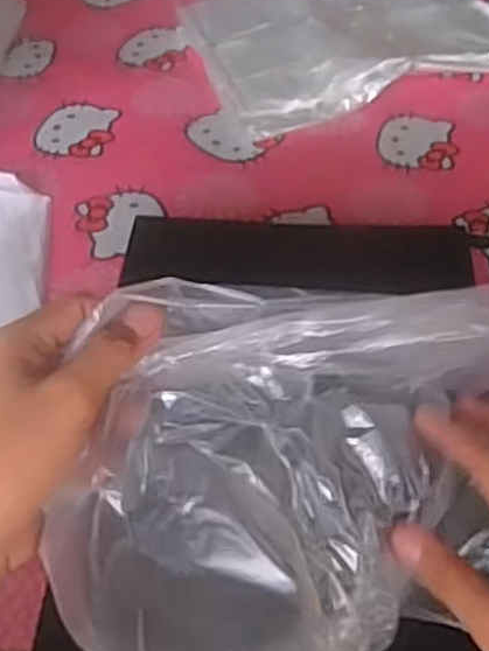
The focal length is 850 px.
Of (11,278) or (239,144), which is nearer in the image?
(11,278)

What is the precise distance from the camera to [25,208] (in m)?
0.73

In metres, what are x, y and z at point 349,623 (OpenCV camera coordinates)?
(0.045, 0.126, 0.372)

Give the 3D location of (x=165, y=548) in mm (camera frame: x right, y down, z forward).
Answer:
(-31, 89, 351)

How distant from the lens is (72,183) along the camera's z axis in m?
0.76

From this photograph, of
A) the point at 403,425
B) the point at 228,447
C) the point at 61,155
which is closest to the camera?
the point at 228,447

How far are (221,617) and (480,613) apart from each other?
0.11m

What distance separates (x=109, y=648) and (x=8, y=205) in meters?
0.49

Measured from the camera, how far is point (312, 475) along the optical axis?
1.237ft

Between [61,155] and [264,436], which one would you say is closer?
[264,436]

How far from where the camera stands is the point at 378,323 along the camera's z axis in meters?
0.38

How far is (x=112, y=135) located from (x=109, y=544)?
1.765 ft

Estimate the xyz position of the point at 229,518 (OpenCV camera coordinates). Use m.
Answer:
(-0.006, 0.077, 0.350)

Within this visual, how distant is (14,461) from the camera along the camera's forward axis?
33.9 centimetres

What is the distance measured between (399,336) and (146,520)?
13.4cm

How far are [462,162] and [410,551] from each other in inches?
18.33

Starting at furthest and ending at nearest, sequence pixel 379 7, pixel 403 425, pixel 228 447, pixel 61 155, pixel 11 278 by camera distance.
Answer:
pixel 379 7, pixel 61 155, pixel 11 278, pixel 403 425, pixel 228 447

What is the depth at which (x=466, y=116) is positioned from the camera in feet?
2.64

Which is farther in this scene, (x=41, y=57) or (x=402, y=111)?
(x=41, y=57)

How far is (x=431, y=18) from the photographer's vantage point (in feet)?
2.89

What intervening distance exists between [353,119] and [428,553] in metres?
0.52

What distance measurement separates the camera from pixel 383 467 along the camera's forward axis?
0.41m

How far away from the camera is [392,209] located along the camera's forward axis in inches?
28.45
